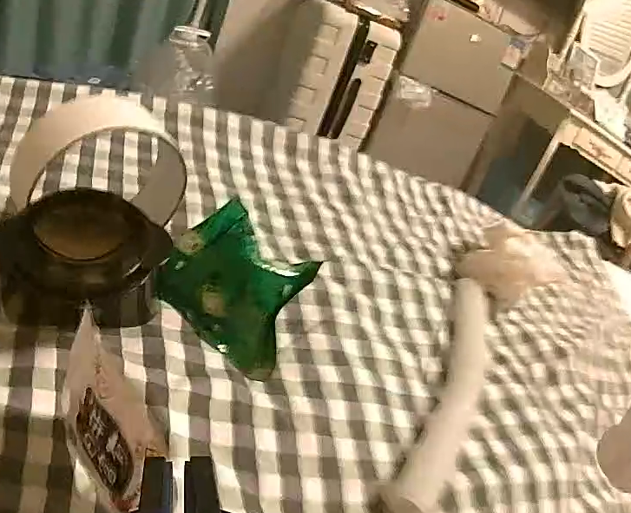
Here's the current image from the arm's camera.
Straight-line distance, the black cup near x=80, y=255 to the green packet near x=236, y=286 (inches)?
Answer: roughly 2.8 inches
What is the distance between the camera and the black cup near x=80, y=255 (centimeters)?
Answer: The black cup near x=80, y=255 sits about 19.4 centimeters away.
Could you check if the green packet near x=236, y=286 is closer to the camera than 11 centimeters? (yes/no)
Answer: no
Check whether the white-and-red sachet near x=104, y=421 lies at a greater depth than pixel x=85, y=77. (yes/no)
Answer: no
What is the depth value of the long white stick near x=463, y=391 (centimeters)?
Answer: Somewhere near 27.5 centimeters.
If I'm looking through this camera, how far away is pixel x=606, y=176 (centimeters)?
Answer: About 173.1 centimeters.
